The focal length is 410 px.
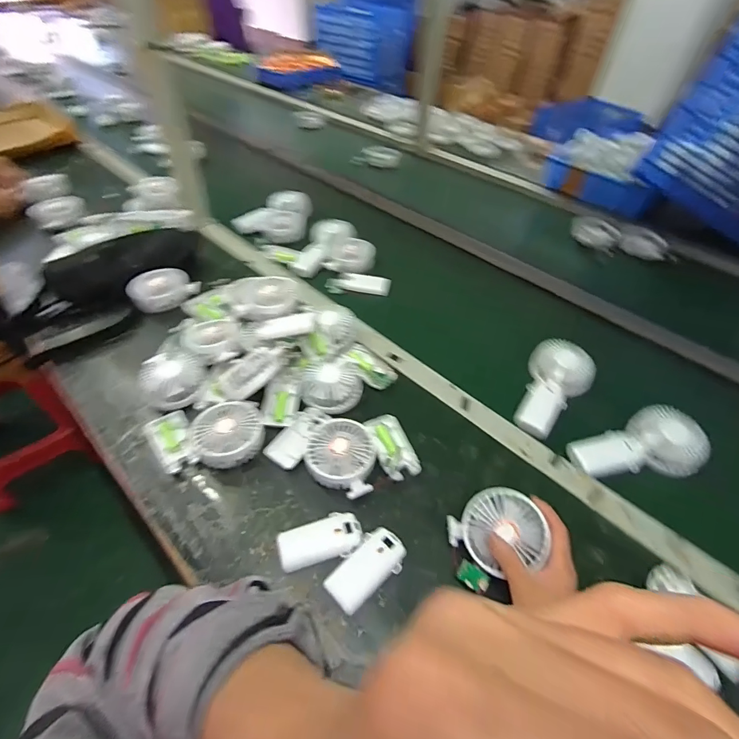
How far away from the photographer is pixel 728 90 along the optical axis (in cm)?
89.7

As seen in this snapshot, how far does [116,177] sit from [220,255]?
1001 mm

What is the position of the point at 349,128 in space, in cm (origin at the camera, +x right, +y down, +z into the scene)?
(-7.8, -92.4, 155.5)

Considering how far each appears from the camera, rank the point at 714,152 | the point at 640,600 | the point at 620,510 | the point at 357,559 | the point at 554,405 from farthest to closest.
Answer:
the point at 714,152 > the point at 554,405 > the point at 620,510 > the point at 357,559 > the point at 640,600

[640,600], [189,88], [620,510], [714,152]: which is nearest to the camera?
[640,600]

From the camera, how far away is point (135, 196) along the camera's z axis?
974 mm

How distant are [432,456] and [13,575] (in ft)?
5.175

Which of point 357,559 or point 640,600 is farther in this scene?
point 357,559

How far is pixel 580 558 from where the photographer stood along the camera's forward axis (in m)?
0.491

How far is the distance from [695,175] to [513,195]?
41.8 cm

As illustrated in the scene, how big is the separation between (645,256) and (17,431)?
197.2 centimetres

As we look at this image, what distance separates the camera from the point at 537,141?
144.8cm

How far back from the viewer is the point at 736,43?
87.6 cm

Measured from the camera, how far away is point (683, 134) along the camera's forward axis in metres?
0.976

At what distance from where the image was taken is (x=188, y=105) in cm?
160.1

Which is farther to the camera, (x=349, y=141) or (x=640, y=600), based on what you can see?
(x=349, y=141)

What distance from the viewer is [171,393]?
0.591 meters

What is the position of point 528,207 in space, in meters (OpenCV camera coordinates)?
(0.435, -0.443, 1.108)

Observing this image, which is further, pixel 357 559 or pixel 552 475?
pixel 552 475

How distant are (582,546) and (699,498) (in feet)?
1.330

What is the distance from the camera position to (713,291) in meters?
1.554

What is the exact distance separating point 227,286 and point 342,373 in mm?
323

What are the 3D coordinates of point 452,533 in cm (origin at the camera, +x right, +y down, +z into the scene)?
(9.6, 18.9, 46.8)
